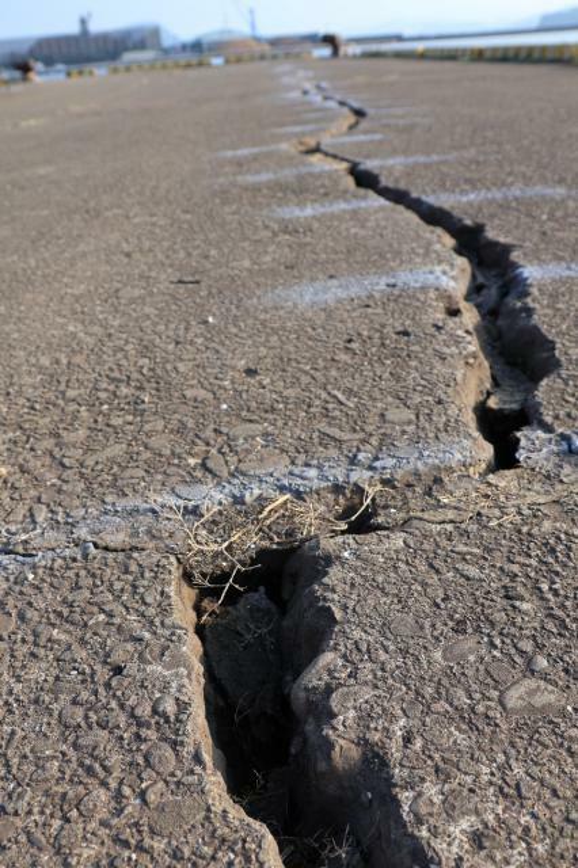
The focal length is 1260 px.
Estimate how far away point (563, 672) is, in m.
1.13
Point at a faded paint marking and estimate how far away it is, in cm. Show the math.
Location: (361, 286)
Opposite edges: (269, 297), (451, 275)
Apparent size = sqrt((451 - 269)**2 + (297 - 275)**2) = 183 px
Actual size ~ 26.9 cm
Distance = focal length * actual size / apparent size = 1260 * 26.9 / 183 = 185.2 cm
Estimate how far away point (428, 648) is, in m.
1.15
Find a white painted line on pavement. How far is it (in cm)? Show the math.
Location: (429, 198)
Opposite edges: (272, 212), (570, 190)
Apparent size = sqrt((570 - 272)**2 + (212 - 190)**2) = 299 px
Actual size ~ 55.9 cm
Distance = focal length * actual size / apparent size = 1260 * 55.9 / 299 = 235.6 cm
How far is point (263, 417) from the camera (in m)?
1.48
